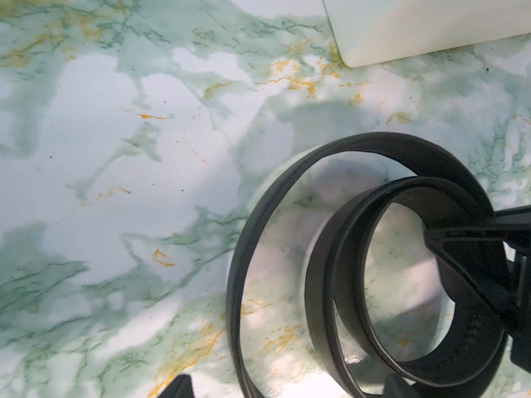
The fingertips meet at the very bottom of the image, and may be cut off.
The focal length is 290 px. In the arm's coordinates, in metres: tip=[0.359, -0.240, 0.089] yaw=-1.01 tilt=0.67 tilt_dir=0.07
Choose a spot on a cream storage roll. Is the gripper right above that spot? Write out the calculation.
Cream storage roll: at (436, 23)
Where the gripper would land: (240, 342)
Gap right in the image: about 0.116 m
Gap up in the image: about 0.179 m
Image right, in the arm's axes = (cos(yaw), sin(yaw)) = (cos(-1.01), sin(-1.01)) = (0.532, -0.847)
Image up, in the arm's axes = (-sin(yaw), cos(yaw)) = (0.847, 0.532)
Move = gap right * image right + gap up * image up = 0.116 * (0.532, -0.847) + 0.179 * (0.847, 0.532) = (0.213, -0.003) m
New position = tip + move = (0.359, -0.240) + (0.213, -0.003) = (0.572, -0.243) m
Distance to move = sqrt(0.213^2 + (-0.003)^2) = 0.213 m
Lined up (within 0.02 m)? 0.213 >= 0.02, so no
